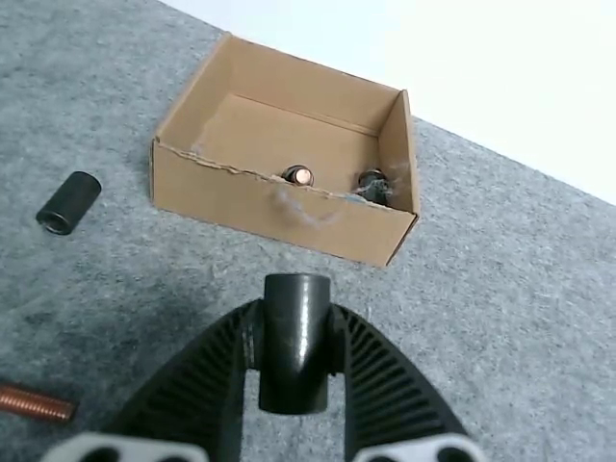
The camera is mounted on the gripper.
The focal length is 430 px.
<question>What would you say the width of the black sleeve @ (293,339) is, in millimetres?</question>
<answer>Approximately 22 millimetres</answer>
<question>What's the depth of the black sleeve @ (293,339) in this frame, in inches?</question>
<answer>Approximately 4.6 inches</answer>
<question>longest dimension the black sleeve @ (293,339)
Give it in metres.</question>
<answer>Approximately 0.037 metres</answer>
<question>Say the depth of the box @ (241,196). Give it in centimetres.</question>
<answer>Approximately 24.3 centimetres</answer>
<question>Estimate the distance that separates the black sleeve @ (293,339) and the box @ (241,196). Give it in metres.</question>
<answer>Approximately 0.140 metres</answer>
